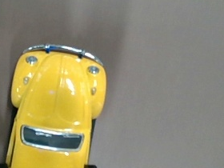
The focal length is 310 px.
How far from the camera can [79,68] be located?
0.142 meters

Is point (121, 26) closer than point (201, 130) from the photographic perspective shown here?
Yes

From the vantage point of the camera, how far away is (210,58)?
0.576 feet

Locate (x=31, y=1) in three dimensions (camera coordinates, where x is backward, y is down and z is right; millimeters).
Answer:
(-149, -41, -40)

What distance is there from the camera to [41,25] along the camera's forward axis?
153mm

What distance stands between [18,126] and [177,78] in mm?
88

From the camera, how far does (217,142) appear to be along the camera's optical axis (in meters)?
0.188

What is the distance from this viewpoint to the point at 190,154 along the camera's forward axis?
0.613ft

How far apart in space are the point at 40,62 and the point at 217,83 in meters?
0.098

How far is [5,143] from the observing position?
6.47 inches

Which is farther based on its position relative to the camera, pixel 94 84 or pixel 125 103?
pixel 125 103

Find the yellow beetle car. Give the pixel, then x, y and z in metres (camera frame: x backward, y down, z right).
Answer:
(53, 144), at (-0.138, 0.027, -0.027)

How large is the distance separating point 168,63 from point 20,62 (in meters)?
0.078

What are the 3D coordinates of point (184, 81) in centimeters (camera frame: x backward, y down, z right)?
(-17.6, -0.2, 3.9)

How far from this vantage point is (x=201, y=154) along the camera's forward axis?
0.188 metres

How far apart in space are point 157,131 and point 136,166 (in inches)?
0.93

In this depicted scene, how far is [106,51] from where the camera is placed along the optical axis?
163 millimetres

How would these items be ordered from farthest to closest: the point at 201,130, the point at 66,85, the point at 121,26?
1. the point at 201,130
2. the point at 121,26
3. the point at 66,85
